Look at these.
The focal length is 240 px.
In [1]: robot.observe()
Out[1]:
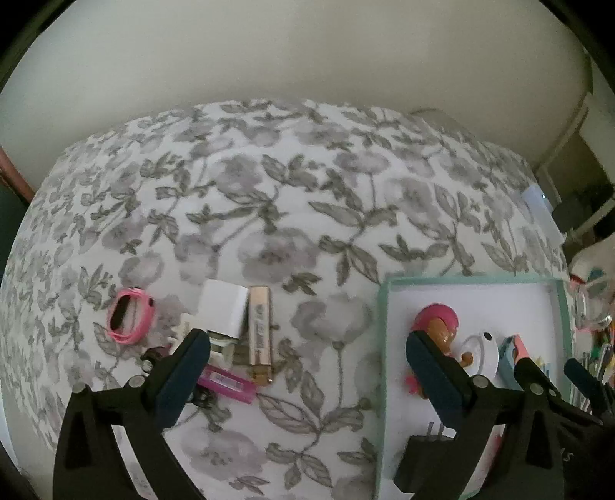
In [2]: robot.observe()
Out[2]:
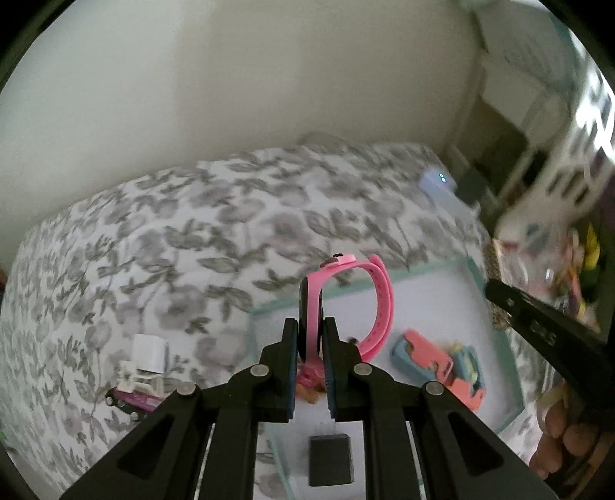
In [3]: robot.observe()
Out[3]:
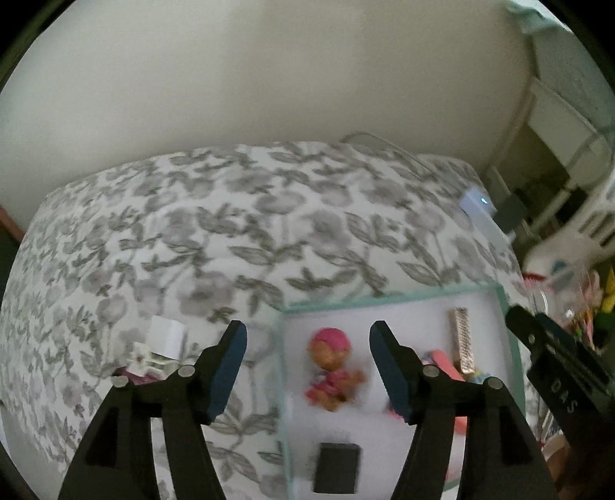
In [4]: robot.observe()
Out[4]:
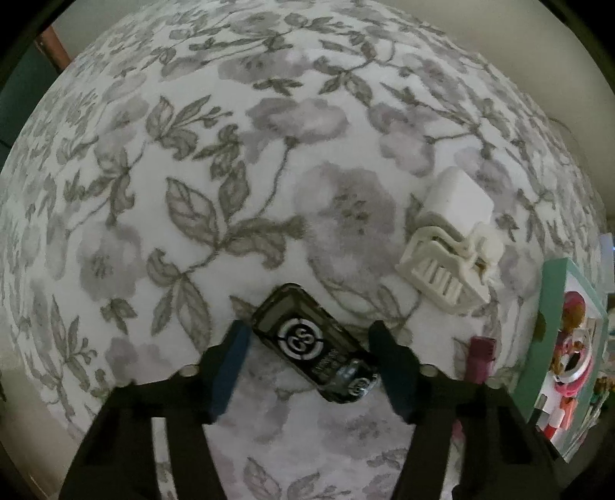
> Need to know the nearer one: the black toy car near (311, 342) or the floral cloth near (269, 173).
the black toy car
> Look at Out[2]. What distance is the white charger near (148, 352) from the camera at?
20.4 centimeters
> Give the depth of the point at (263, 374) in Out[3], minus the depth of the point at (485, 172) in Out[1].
-5.8 centimeters
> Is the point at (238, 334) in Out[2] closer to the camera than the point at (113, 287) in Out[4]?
no
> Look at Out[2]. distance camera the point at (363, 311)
25.5 centimeters
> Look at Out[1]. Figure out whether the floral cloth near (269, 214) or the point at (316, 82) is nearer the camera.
the floral cloth near (269, 214)
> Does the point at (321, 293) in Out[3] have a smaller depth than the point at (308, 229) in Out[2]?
yes
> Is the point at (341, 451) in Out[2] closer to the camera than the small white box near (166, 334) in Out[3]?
yes
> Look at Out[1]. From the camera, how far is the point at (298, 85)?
33.3 centimeters
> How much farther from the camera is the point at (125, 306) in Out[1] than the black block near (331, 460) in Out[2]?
3.8 centimeters
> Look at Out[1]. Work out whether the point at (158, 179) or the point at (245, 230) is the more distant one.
the point at (158, 179)
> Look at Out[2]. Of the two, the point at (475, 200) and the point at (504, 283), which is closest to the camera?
the point at (504, 283)
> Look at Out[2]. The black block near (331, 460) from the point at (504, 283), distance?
21.0 centimeters
